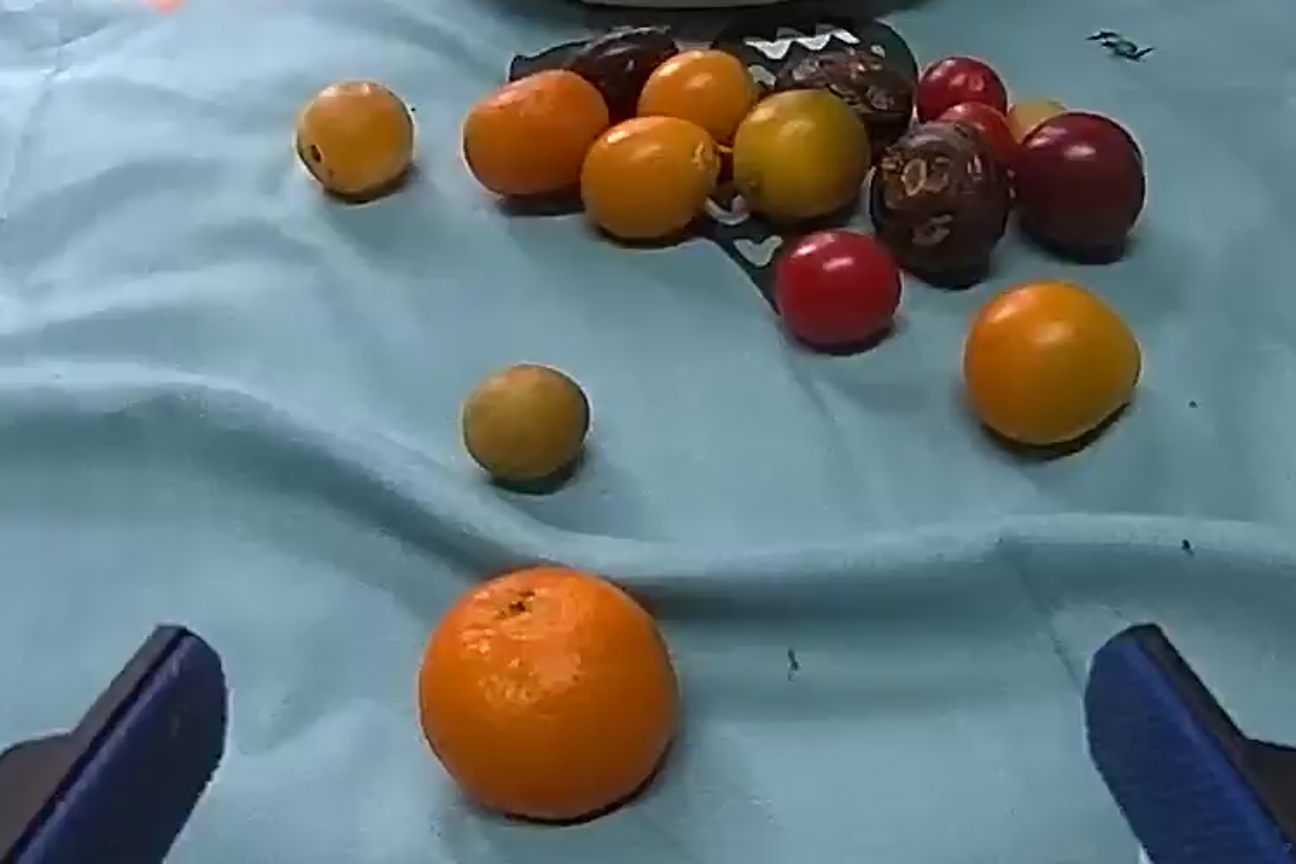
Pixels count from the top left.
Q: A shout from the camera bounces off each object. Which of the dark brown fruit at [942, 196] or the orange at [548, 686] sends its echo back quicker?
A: the orange
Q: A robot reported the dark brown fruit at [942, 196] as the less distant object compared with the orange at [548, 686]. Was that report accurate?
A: no
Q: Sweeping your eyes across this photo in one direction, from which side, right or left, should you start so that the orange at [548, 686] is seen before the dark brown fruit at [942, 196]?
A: left
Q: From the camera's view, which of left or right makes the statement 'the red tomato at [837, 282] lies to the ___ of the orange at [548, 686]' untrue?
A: left
